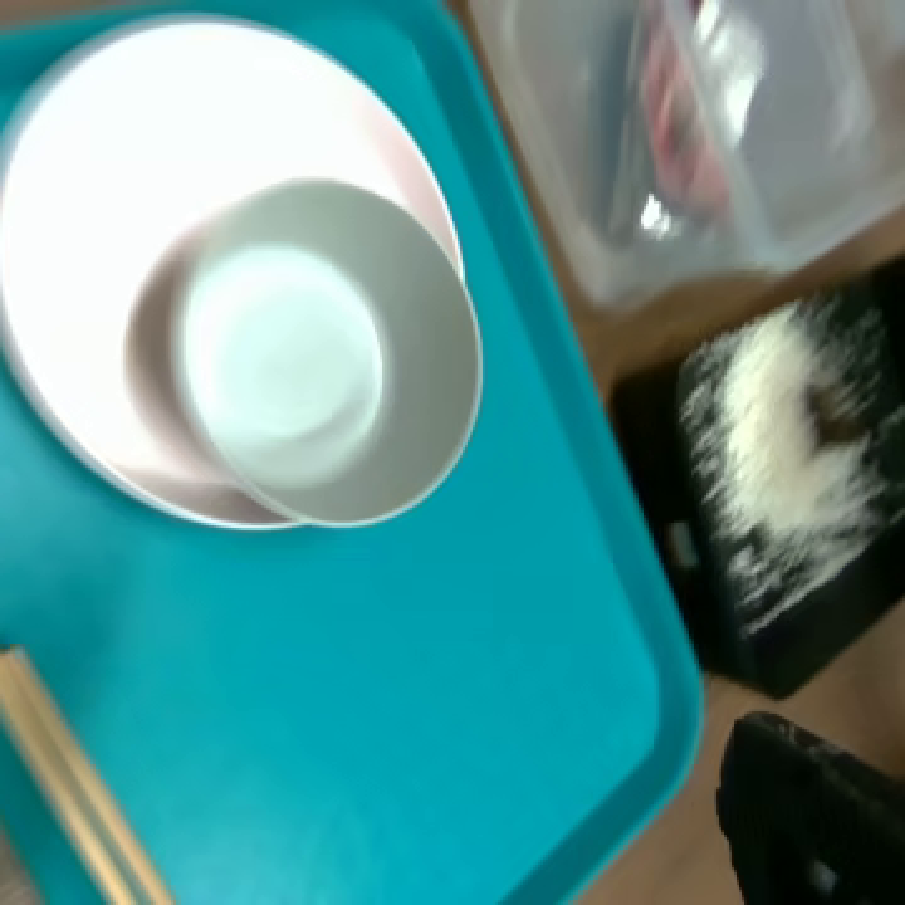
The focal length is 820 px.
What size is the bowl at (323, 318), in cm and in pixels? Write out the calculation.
Real span ≈ 12.0 cm
Edges: (325, 182), (325, 524)
Span in pixels = 524 − 182 = 342 px
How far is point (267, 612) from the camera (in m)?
0.32
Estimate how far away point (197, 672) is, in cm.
30.4
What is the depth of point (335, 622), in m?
0.33
